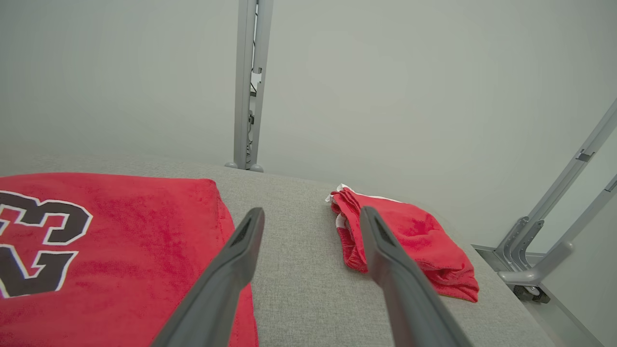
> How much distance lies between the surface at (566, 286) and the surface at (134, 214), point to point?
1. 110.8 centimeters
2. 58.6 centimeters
1. 110.8 centimeters
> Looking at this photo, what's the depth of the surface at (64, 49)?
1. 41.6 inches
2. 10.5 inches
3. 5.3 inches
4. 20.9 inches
4. 20.9 inches
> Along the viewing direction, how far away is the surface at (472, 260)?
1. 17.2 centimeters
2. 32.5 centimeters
2. 32.5 centimeters
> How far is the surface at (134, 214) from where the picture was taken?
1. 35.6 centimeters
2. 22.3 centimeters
2. 22.3 centimeters
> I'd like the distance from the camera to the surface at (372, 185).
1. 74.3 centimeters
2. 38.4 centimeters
1. 74.3 centimeters
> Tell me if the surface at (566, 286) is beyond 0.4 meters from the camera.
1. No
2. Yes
2. Yes
